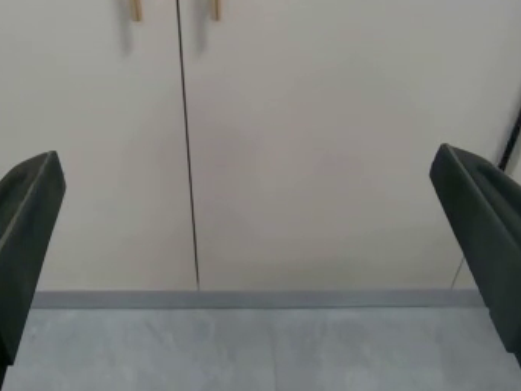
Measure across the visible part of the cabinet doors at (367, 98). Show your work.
Actual size ≈ 38.4 cm
Opposite edges: (188, 98), (520, 98)
Size in the image = 520 - 188 = 332 px
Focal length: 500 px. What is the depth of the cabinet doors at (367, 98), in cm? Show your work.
Distance from the camera = focal length · actual size / size in the image = 500 · 38.4 / 332 = 57.8 cm
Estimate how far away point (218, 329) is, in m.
0.853
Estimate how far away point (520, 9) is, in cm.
51.3
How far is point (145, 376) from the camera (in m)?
0.795
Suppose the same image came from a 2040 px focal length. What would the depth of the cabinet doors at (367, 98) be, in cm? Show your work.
Distance from the camera = focal length · actual size / size in the image = 2040 · 38.4 / 332 = 236.0 cm
